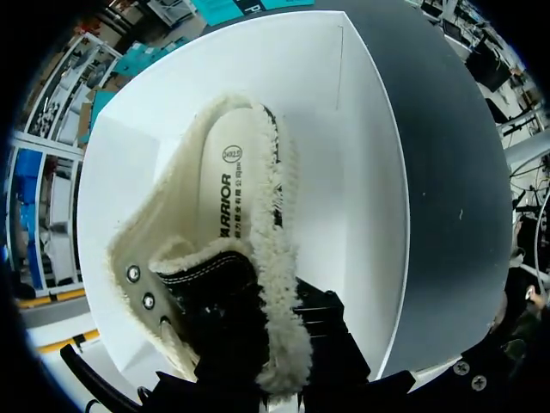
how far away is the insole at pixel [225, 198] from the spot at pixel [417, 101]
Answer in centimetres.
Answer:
approx. 28.7 cm
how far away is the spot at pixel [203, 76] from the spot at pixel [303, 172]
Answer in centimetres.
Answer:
approx. 15.0 cm
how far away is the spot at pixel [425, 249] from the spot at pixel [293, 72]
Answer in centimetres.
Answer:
approx. 24.3 cm
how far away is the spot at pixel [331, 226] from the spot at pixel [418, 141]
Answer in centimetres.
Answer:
approx. 16.5 cm
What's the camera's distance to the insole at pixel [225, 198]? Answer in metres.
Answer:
approx. 0.087 m
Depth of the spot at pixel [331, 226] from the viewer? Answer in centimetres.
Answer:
approx. 19.1 cm
